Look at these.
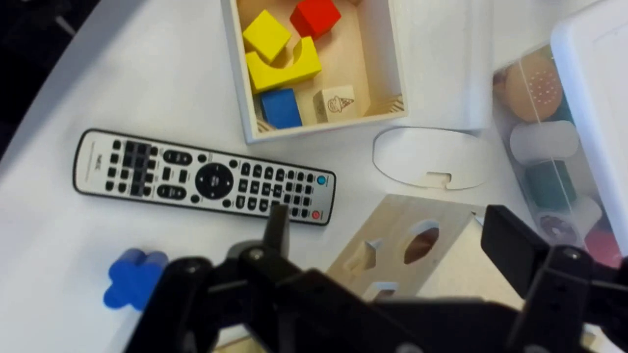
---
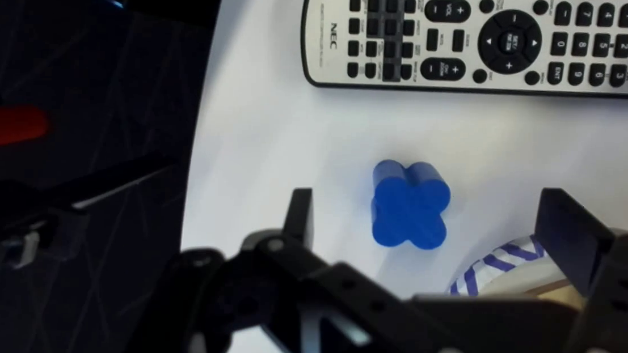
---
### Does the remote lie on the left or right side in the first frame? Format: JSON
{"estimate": "left"}

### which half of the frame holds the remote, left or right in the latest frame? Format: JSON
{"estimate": "right"}

